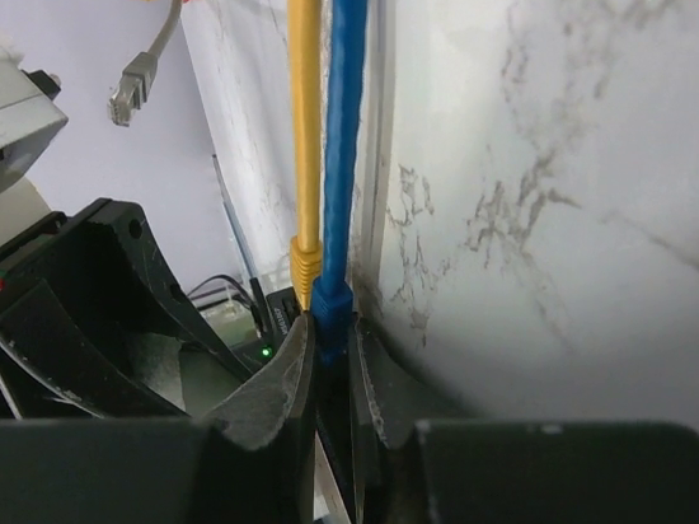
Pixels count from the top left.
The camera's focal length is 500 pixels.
How much farther the surface at 215,211 is than the surface at 54,209 from the camera: 0.13 metres.
The distance from the camera to the surface at 1,6 comes out to 0.47 metres.
Checking the surface at 482,186 against the surface at 323,314, the farther from the camera turns out to be the surface at 323,314.
